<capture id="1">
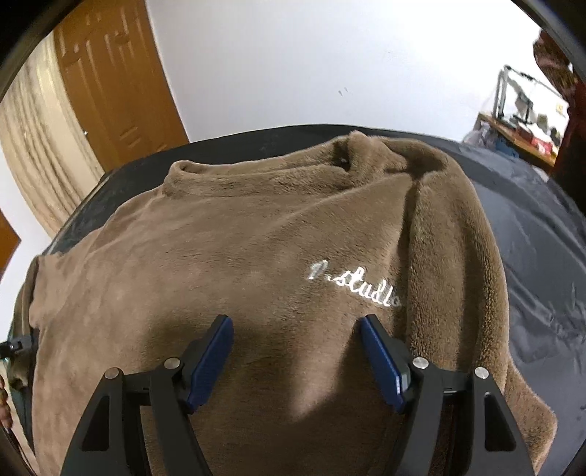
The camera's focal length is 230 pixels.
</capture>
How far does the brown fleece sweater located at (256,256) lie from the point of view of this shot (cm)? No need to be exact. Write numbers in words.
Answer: Fourteen centimetres
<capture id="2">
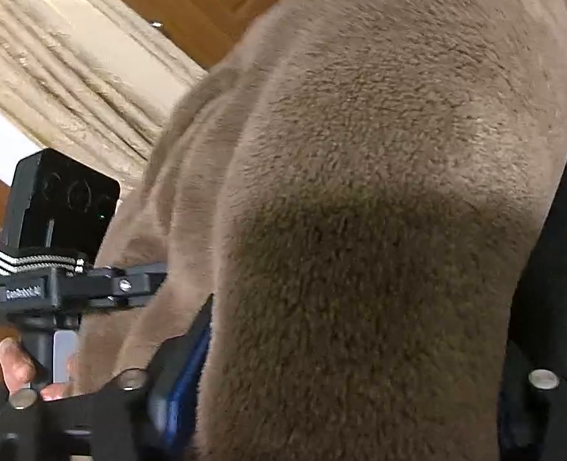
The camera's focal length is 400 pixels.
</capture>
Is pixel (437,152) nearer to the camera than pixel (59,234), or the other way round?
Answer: Pixel (437,152)
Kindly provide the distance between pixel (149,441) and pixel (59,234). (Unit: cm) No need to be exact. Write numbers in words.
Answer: Twenty centimetres
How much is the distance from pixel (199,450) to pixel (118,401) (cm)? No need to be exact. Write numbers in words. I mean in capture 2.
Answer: Two centimetres
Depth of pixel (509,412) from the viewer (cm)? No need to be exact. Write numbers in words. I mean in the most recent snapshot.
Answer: Seven centimetres
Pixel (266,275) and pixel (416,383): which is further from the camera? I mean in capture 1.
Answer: Pixel (266,275)
